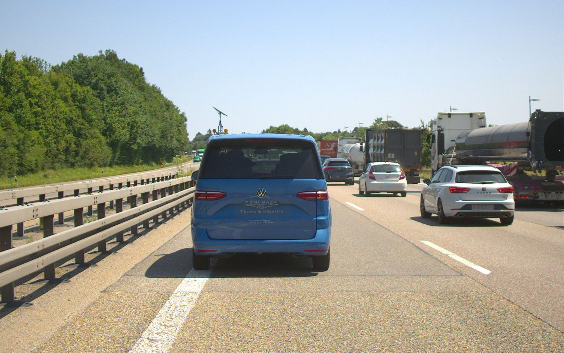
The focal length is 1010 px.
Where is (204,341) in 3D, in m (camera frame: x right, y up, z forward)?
(-0.65, -1.42, 8.53)

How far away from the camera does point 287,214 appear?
12.8 metres

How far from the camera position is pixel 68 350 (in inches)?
319

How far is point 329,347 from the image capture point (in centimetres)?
817

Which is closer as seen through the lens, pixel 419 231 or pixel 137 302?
pixel 137 302

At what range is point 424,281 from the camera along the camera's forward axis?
1274 cm

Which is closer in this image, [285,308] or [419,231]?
[285,308]

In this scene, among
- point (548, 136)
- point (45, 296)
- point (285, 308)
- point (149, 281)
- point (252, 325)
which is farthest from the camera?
point (548, 136)

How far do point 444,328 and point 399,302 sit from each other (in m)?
1.69

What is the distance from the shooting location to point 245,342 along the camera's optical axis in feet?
27.5

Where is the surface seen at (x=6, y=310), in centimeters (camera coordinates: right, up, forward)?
(-275, -137, 1011)

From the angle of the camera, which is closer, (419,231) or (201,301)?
(201,301)

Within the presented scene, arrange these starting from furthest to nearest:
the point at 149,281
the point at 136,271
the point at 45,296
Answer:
the point at 136,271 > the point at 149,281 > the point at 45,296

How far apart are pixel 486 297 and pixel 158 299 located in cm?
364

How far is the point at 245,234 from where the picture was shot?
12.8 meters

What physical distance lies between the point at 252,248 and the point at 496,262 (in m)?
4.32

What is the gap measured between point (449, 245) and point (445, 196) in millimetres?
6617

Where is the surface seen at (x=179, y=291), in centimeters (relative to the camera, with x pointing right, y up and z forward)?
(-116, -136, 1158)

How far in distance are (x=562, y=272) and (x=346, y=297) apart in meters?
4.10

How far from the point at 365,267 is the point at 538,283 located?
9.00ft

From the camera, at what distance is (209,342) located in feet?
27.5

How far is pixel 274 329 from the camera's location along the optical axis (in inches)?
356

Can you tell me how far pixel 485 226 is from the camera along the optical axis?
23.1 metres
